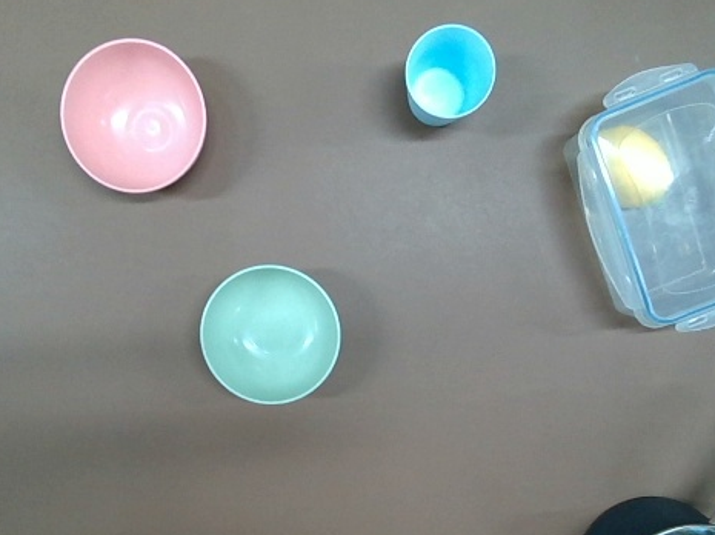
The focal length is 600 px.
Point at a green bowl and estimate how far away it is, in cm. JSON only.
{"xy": [271, 332], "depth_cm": 60.9}
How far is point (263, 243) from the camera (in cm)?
60.5
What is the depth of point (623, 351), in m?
0.610
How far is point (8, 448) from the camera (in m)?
0.644
